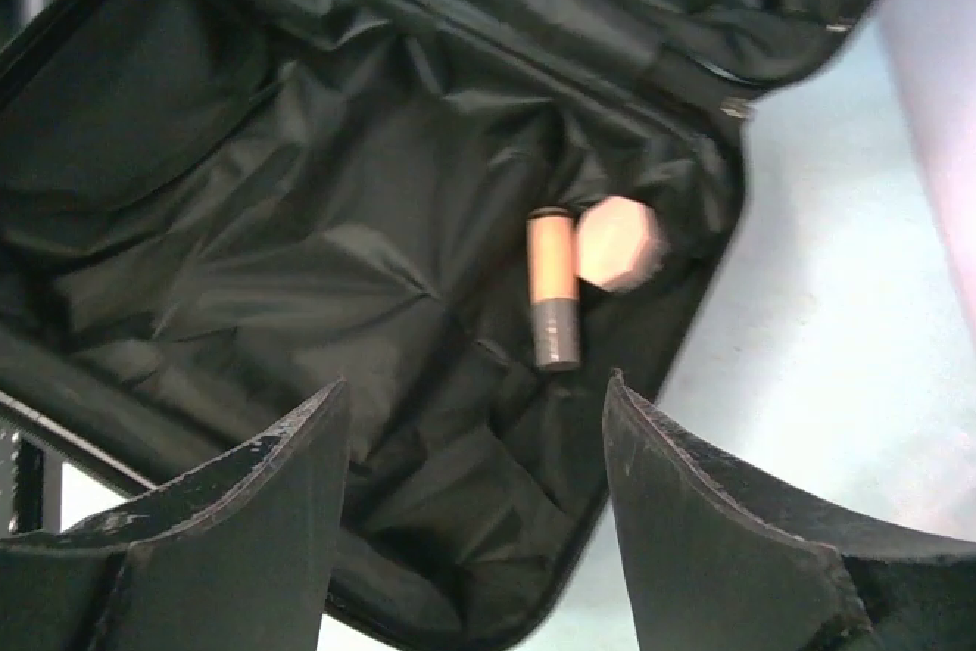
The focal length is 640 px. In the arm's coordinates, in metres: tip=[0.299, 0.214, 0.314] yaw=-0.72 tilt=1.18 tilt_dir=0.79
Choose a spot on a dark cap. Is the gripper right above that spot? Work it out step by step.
Dark cap: at (554, 289)
Where the gripper would land: (412, 470)
Error right in the picture ≈ 0.094 m
Error up in the picture ≈ 0.125 m
Picture right, in the arm's axes = (cos(yaw), sin(yaw)) = (cos(-0.72), sin(-0.72)) = (0.752, -0.659)
Picture up, in the arm's axes = (-sin(yaw), cos(yaw)) = (0.659, 0.752)
Move = error right × picture right + error up × picture up = 0.094 × (0.752, -0.659) + 0.125 × (0.659, 0.752) = (0.153, 0.032) m
New position = tip + move = (0.299, 0.214) + (0.153, 0.032) = (0.452, 0.246) m
Distance to move = √(0.153² + 0.032²) = 0.156 m
Lined up (within 0.02 m)? 0.156 ≥ 0.02, so no
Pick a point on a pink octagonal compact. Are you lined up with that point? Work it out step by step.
Pink octagonal compact: at (619, 242)
Where the gripper would land: (412, 470)
Error right in the picture ≈ 0.135 m
Error up in the picture ≈ 0.156 m
Picture right, in the arm's axes = (cos(yaw), sin(yaw)) = (cos(-0.72), sin(-0.72)) = (0.752, -0.659)
Picture up, in the arm's axes = (-sin(yaw), cos(yaw)) = (0.659, 0.752)
Move = error right × picture right + error up × picture up = 0.135 × (0.752, -0.659) + 0.156 × (0.659, 0.752) = (0.204, 0.028) m
New position = tip + move = (0.299, 0.214) + (0.204, 0.028) = (0.503, 0.242) m
Distance to move = √(0.204² + 0.028²) = 0.206 m
Lined up (within 0.02 m)? 0.206 ≥ 0.02, so no
